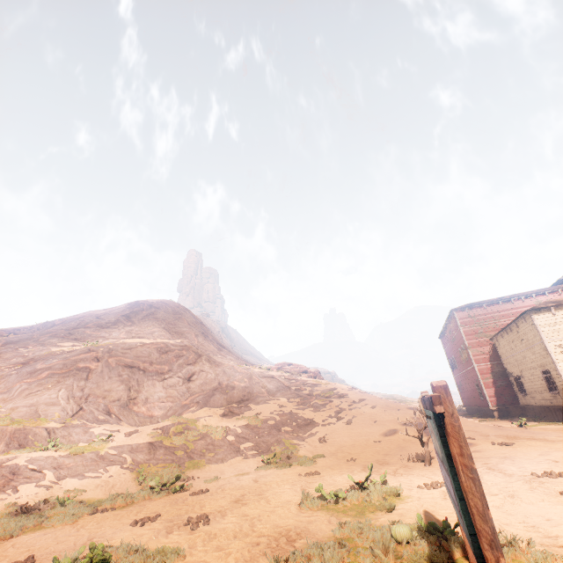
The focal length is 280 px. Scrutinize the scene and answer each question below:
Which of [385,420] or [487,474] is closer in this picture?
[487,474]

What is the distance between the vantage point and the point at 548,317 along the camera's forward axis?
62.5 ft

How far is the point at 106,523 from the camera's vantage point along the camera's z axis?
7.74m

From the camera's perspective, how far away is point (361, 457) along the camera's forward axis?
13.1m

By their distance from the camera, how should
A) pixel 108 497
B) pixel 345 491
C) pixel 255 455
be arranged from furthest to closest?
pixel 255 455 > pixel 108 497 > pixel 345 491

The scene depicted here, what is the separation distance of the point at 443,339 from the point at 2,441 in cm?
4755

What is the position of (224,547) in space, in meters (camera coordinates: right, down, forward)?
(-1.10, 5.17, 5.47)

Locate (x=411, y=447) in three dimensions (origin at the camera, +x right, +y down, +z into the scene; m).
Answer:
(6.29, 8.04, 13.66)

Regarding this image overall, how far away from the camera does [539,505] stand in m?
5.75

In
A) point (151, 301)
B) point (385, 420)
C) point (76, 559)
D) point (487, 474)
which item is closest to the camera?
point (76, 559)

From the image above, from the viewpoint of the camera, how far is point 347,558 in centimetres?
449

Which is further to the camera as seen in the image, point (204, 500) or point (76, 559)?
point (204, 500)

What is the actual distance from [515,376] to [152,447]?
29241mm

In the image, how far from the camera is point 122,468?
42.7 feet

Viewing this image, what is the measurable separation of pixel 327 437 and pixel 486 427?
8.99 m

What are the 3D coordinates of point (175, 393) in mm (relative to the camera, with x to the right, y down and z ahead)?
(-8832, 9345, 23453)

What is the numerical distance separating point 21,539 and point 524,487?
12.7 m

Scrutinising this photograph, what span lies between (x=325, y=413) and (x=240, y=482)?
439 inches

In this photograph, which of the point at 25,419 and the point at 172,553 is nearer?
the point at 172,553

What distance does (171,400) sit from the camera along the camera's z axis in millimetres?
22828

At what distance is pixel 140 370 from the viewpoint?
934 inches

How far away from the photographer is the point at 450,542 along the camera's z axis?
4348 mm

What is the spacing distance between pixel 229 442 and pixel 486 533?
1672cm
